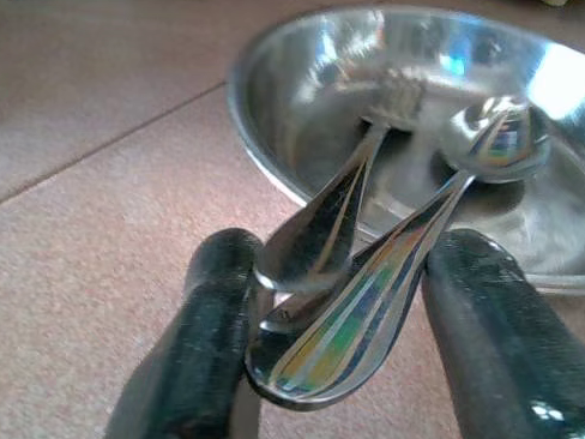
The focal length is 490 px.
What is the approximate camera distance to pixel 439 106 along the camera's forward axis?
21.5cm

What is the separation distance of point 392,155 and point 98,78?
0.135m

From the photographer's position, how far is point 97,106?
0.678 feet

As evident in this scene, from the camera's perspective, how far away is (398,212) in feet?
0.568

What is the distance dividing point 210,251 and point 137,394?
0.115 ft

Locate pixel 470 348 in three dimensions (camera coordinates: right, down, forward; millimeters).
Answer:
(26, 19, 68)

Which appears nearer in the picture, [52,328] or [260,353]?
[260,353]

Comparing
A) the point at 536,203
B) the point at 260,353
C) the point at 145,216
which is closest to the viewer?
the point at 260,353

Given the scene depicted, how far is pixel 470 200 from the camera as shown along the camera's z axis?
0.182 m

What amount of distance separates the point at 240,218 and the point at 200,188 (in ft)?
0.068

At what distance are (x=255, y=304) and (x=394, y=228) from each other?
4.5 cm

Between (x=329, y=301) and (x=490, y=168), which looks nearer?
(x=329, y=301)

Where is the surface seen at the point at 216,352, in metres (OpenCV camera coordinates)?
(-0.010, 0.018, 0.066)

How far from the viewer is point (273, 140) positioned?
18.4 centimetres

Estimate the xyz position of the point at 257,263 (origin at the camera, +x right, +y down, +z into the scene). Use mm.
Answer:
(-7, 8, 92)

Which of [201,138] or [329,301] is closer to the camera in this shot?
[329,301]

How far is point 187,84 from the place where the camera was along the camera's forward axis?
22.5 centimetres

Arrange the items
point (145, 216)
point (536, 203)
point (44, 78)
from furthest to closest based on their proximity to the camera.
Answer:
1. point (44, 78)
2. point (536, 203)
3. point (145, 216)

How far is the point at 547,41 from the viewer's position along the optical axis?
204 millimetres

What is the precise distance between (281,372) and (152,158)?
13.3cm

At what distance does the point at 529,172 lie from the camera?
183 mm

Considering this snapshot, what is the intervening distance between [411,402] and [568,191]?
0.374 feet

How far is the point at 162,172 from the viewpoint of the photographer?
0.587ft
